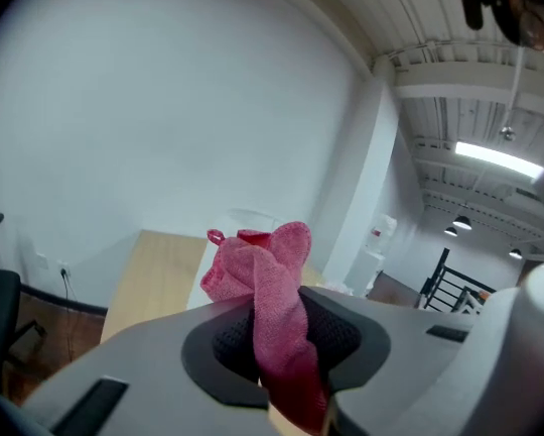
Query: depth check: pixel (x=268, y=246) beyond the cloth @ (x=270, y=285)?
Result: Yes.
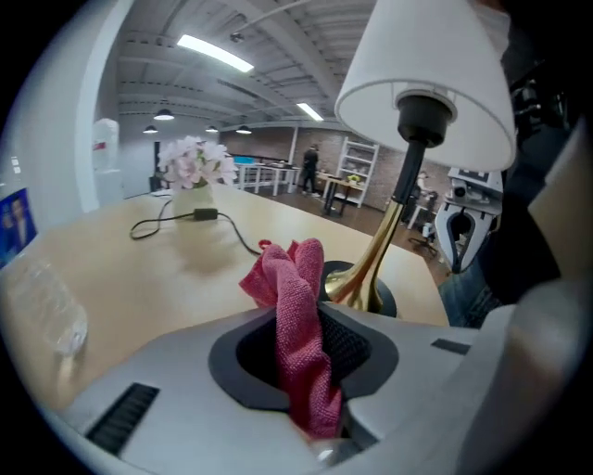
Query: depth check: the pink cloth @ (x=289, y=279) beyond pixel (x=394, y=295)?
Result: No.
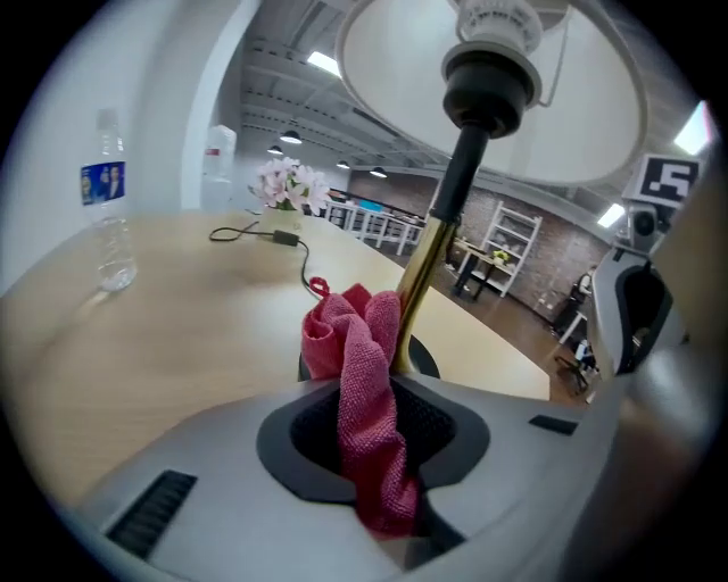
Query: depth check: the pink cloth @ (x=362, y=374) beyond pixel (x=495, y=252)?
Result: No.
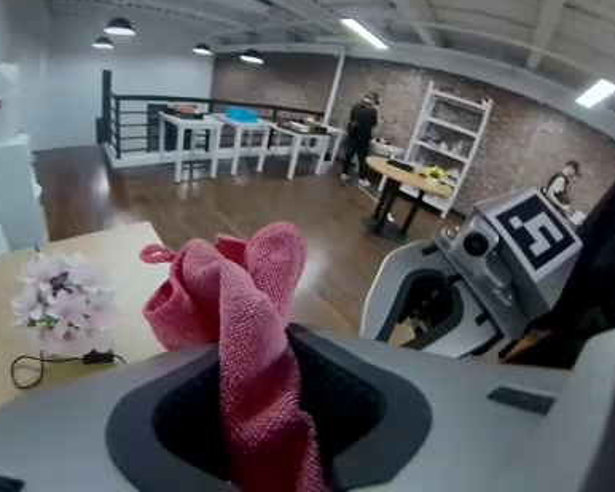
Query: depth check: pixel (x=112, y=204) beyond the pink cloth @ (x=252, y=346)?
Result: Yes.
